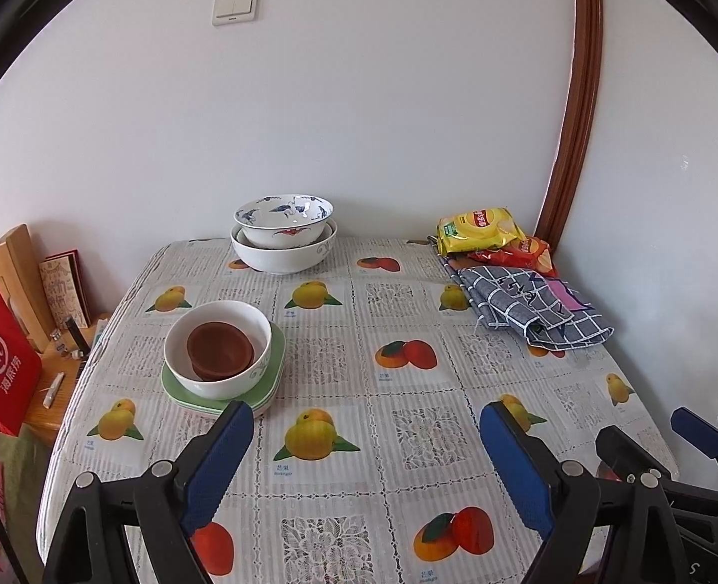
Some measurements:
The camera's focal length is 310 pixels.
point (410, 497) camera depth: 9.6in
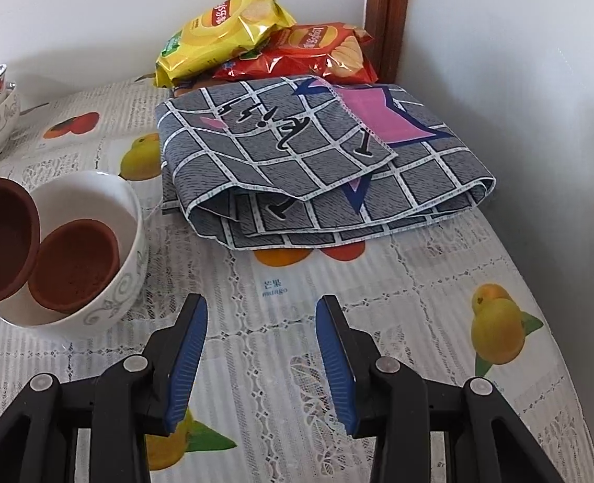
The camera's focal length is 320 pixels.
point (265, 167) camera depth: 9.3in
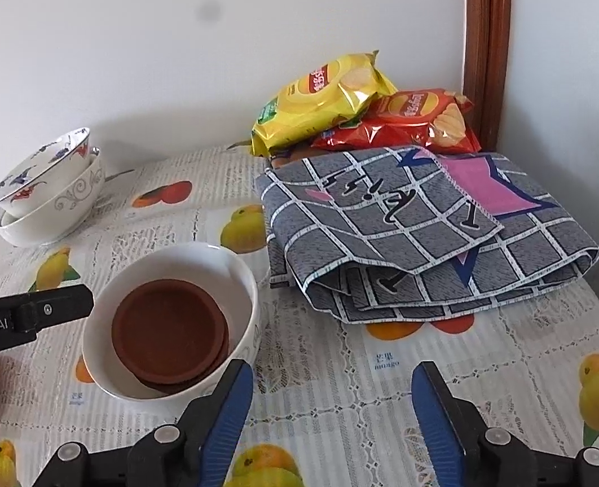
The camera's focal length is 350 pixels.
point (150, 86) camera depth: 18.0in
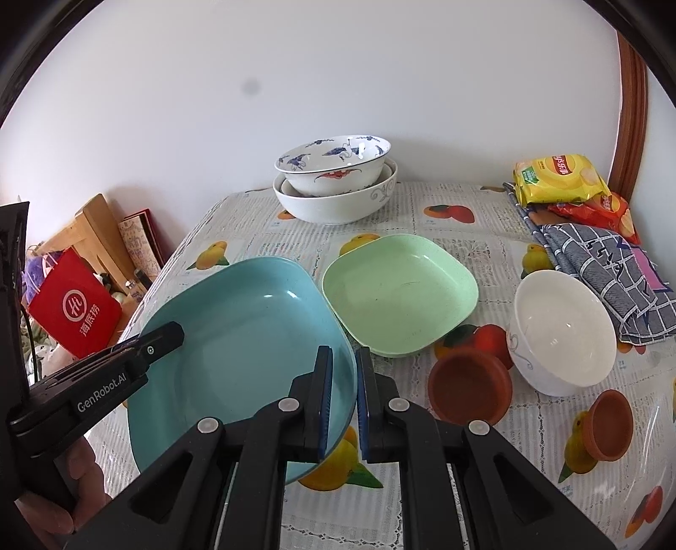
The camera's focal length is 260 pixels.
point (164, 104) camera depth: 15.0in
